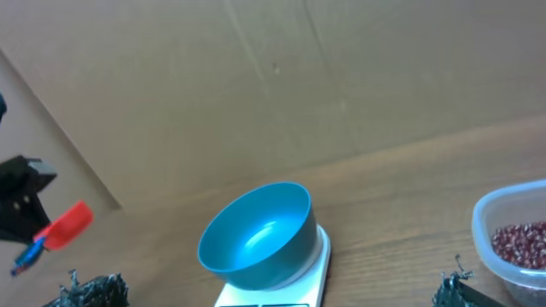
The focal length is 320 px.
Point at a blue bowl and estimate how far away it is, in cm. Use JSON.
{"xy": [257, 242], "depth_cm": 49.2}
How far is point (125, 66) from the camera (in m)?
0.72
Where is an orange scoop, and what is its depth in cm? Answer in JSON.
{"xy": [62, 231], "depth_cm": 36.0}
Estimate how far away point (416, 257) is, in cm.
39.5
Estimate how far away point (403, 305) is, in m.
0.35
